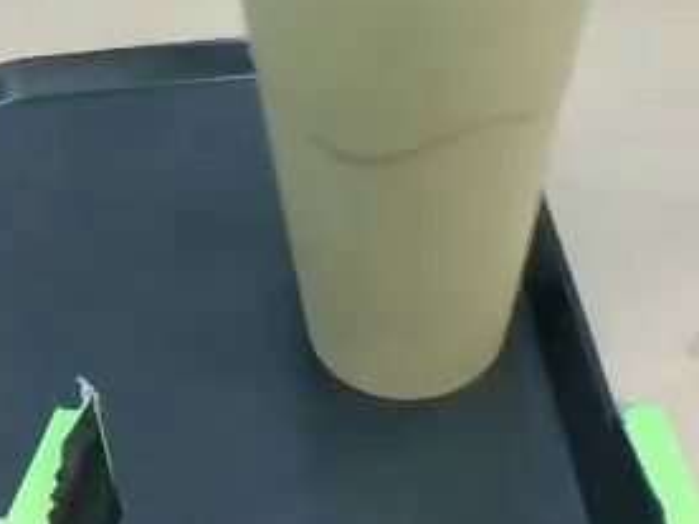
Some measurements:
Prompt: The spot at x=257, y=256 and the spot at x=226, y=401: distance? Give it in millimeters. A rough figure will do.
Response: 60

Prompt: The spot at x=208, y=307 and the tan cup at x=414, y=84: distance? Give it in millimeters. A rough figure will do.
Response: 148

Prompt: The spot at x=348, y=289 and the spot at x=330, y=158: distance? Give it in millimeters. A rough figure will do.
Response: 49

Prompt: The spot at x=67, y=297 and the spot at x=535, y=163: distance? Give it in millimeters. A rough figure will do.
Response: 173

